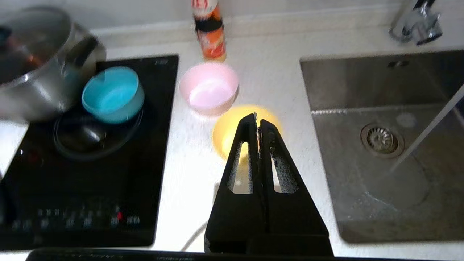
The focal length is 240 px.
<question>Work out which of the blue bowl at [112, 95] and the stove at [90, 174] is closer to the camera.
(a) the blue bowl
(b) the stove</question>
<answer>(b) the stove</answer>
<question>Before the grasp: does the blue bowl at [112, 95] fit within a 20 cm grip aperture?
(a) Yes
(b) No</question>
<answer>(a) Yes</answer>
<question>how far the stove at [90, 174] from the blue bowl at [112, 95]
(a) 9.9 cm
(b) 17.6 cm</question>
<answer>(b) 17.6 cm</answer>
